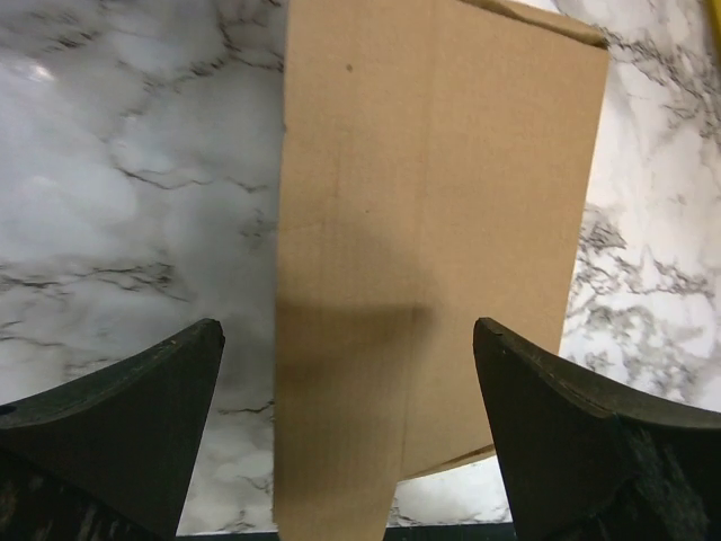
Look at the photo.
The estimated depth of the surface at (408, 471) from the camera is 186 mm.
Of the surface at (414, 446) and the surface at (592, 306), the more distant from the viewpoint is the surface at (592, 306).
Between the surface at (349, 156) and the surface at (418, 256), the object deeper in the scene is the surface at (418, 256).
For the surface at (264, 510) versus the surface at (225, 70), closer to the camera is the surface at (225, 70).
